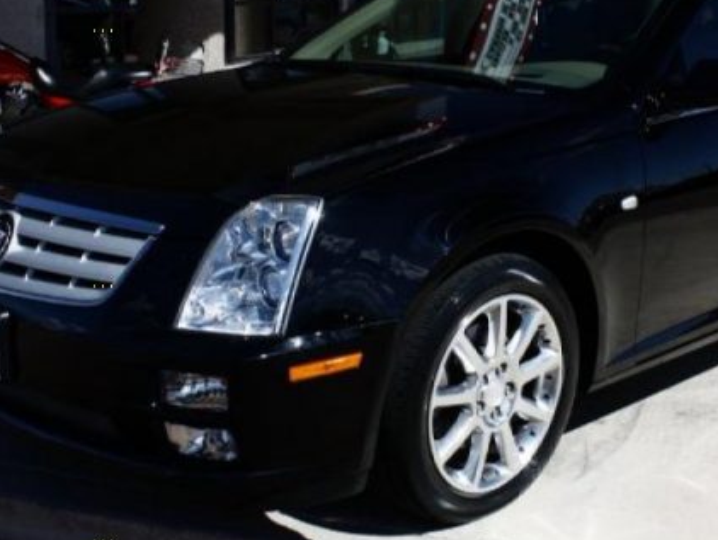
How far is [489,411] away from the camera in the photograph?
133 inches

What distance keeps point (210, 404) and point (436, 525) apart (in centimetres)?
83

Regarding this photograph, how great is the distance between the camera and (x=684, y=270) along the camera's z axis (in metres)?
3.86

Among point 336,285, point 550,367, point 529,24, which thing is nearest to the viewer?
point 336,285

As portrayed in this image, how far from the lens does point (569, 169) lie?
11.3 ft

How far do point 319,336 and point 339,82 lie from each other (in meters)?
1.39

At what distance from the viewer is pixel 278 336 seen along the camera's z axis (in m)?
2.85

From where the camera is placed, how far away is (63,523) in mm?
3476

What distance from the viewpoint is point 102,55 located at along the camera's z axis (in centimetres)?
1216

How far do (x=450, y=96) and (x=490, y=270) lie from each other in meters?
0.74

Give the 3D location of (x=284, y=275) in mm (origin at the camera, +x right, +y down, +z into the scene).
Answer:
(-172, 11, 2887)

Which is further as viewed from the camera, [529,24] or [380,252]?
[529,24]

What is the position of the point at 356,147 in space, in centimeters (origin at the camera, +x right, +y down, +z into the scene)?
(-1, -32, 321)

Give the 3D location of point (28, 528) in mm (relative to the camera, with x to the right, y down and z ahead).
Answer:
(-924, 721, 3533)

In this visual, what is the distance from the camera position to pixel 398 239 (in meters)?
3.02

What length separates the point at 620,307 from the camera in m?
3.66

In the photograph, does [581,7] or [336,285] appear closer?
[336,285]

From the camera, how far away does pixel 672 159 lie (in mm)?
3765

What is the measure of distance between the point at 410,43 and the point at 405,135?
121cm

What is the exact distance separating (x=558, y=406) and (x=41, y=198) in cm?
156

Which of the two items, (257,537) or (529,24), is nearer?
(257,537)

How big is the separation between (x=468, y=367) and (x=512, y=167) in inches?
21.9

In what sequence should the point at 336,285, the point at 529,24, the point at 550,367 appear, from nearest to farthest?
the point at 336,285 → the point at 550,367 → the point at 529,24
